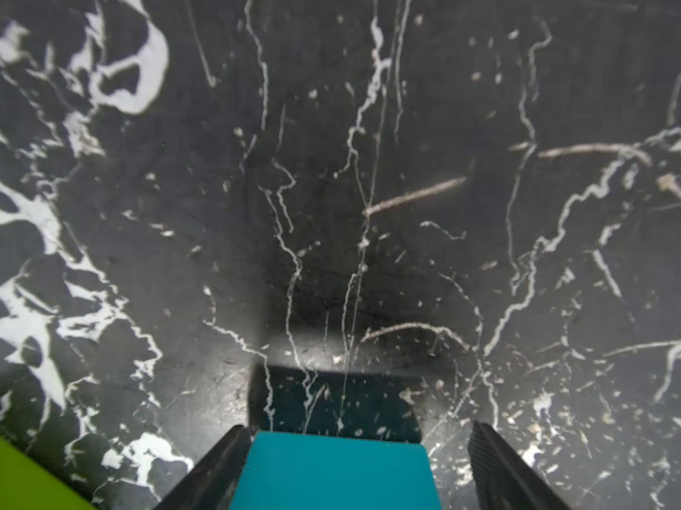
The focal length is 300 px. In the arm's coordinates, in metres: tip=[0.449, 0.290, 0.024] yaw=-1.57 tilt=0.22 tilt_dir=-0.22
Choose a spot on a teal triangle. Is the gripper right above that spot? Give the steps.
Teal triangle: at (336, 484)
Spot straight below the gripper: (367, 439)
Gap right in the image ≈ -0.009 m
Gap up in the image ≈ -0.003 m
Image right, in the arm's axes = (cos(yaw), sin(yaw)) = (cos(-1.57), sin(-1.57)) = (0.001, -1.000)
Image up, in the arm's axes = (-sin(yaw), cos(yaw)) = (1.000, 0.001)
Move = gap right * image right + gap up * image up = -0.009 * (0.001, -1.000) + (-0.003) * (1.000, 0.001) = (-0.003, 0.009) m
New position = tip + move = (0.449, 0.290) + (-0.003, 0.009) = (0.446, 0.299) m
Distance to move = sqrt((-0.003)^2 + 0.009^2) = 0.009 m
Lined up (within 0.02 m)? 0.009 < 0.02, so yes
